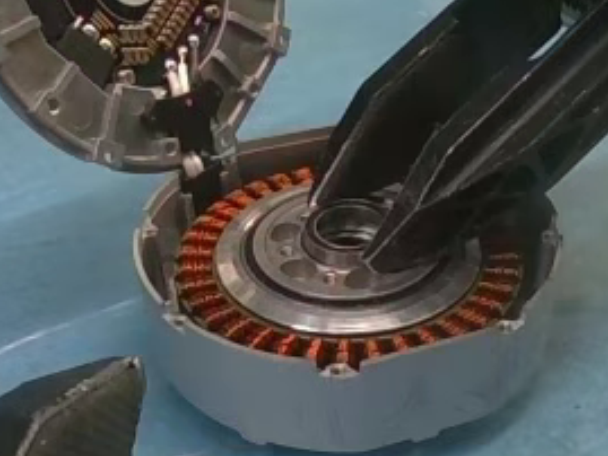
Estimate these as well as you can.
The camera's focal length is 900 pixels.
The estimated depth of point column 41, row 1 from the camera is 198 mm.
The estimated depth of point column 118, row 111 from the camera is 209 mm.
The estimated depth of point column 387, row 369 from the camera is 165 mm.
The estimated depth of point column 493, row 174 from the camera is 180 mm.
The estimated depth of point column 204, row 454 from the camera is 189 mm.
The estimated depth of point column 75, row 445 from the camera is 84 mm.
